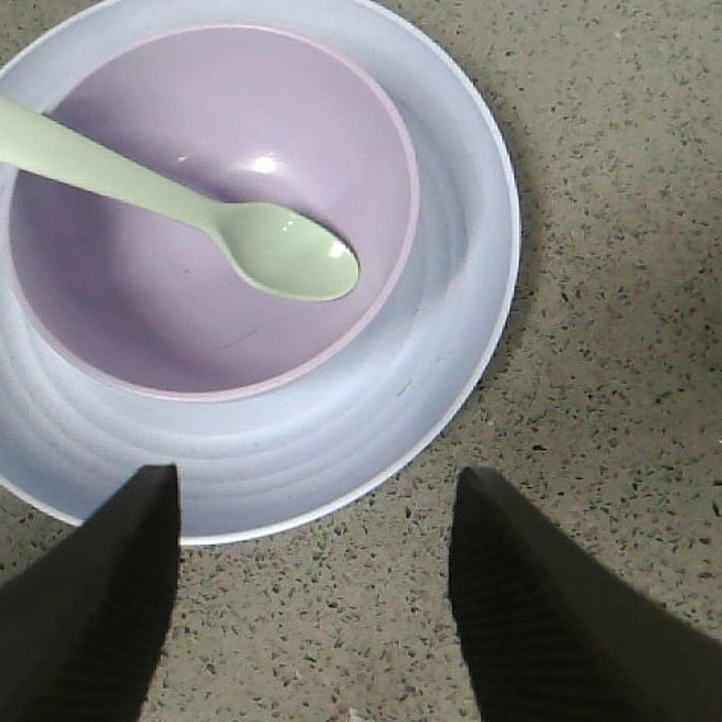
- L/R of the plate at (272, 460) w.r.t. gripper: left
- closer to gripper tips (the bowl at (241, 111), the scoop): the scoop
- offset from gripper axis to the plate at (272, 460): 2 cm left, 6 cm down
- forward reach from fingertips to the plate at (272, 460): 11 cm
